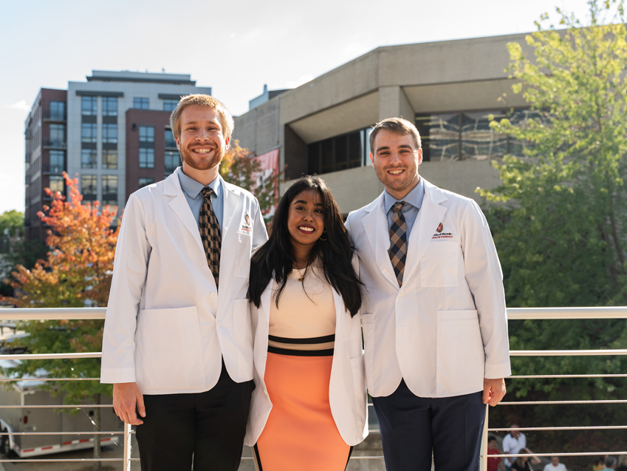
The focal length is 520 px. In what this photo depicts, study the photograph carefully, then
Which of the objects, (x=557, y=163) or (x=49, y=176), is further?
(x=49, y=176)

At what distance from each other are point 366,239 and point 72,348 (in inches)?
411

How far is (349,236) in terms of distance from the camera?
2.69 m

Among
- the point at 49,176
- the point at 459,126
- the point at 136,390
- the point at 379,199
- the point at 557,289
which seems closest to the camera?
the point at 136,390

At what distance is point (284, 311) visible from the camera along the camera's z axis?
2.47m

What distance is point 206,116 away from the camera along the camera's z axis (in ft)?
7.97

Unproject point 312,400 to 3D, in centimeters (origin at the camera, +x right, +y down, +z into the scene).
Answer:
(0, 79, 248)

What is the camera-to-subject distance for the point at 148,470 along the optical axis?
222 centimetres

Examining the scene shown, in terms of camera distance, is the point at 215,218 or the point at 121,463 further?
the point at 121,463

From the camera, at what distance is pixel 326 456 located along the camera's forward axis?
2472 millimetres

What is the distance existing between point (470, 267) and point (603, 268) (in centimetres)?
1092

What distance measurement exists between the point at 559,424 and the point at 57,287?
40.0ft

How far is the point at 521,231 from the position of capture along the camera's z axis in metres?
12.1

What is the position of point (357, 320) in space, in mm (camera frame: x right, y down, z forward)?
(210, 409, 2499)

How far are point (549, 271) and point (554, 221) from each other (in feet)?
3.79

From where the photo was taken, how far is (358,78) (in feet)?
59.4

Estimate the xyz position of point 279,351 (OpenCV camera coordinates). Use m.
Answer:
(-0.16, 0.55, 2.47)

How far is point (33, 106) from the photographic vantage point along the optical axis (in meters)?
64.8

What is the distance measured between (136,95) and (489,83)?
181 feet

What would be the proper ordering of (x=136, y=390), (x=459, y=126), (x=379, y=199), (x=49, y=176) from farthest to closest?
1. (x=49, y=176)
2. (x=459, y=126)
3. (x=379, y=199)
4. (x=136, y=390)

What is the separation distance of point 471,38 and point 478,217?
15630mm

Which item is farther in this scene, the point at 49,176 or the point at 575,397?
the point at 49,176

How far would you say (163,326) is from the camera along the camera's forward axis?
2252mm
